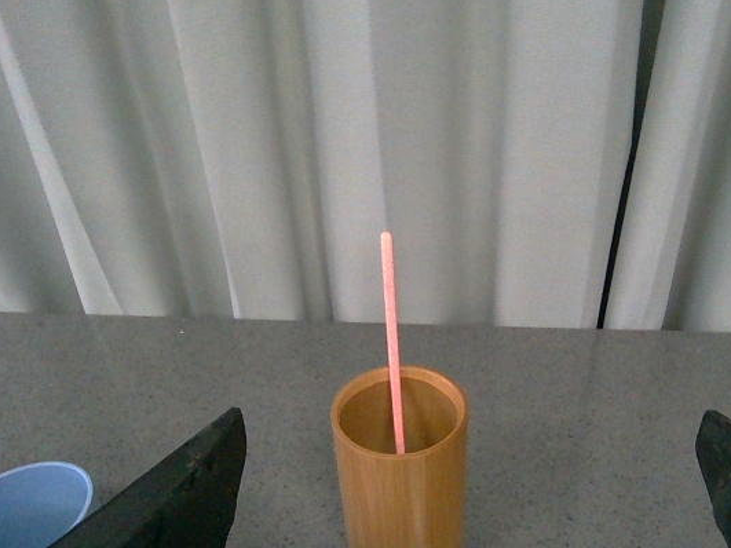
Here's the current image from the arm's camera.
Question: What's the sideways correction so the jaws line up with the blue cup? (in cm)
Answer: Left by 24.4 cm

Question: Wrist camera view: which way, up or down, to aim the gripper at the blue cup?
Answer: Down

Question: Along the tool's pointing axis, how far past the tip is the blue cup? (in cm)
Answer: Around 14.6 cm

